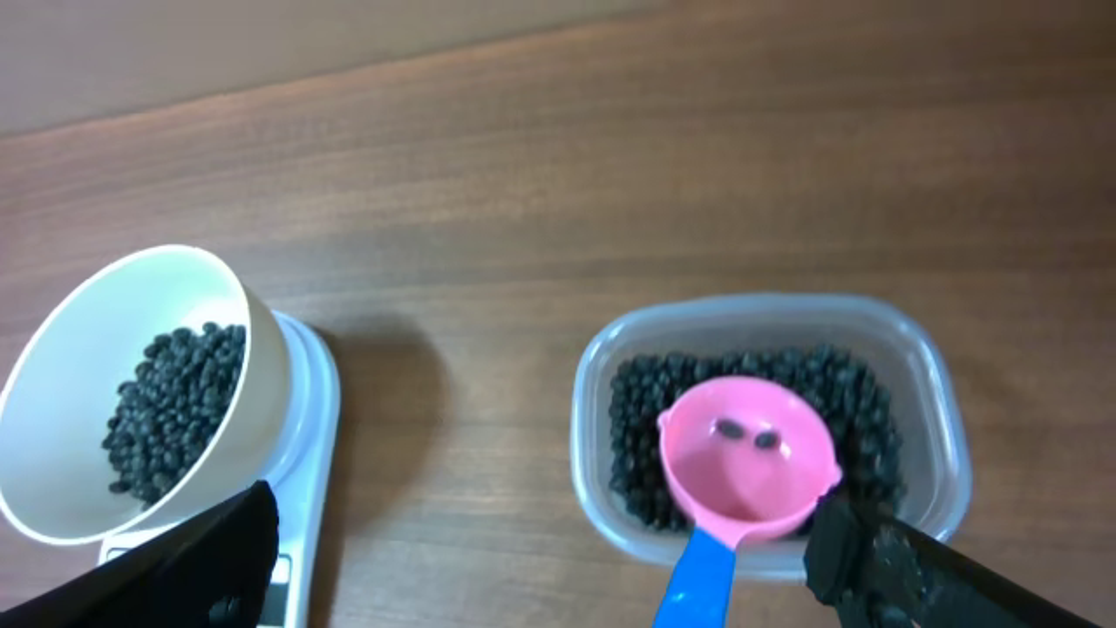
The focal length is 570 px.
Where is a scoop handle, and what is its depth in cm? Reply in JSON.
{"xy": [700, 590], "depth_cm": 21.8}
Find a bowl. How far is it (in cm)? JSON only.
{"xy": [168, 288], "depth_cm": 35.9}
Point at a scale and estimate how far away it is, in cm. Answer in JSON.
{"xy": [297, 470], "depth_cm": 34.7}
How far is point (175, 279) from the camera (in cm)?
35.5
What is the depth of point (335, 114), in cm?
50.2
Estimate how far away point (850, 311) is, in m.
0.252
